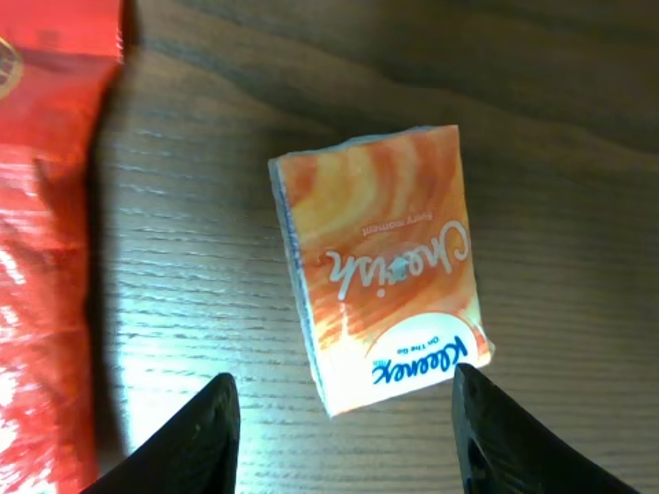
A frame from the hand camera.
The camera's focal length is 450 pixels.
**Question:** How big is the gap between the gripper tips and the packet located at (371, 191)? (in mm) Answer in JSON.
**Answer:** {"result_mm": 54}

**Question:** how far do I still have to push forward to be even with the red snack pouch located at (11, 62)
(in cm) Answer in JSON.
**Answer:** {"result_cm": 4.1}

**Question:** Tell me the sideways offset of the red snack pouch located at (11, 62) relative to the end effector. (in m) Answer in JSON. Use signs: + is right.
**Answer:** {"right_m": -0.077}

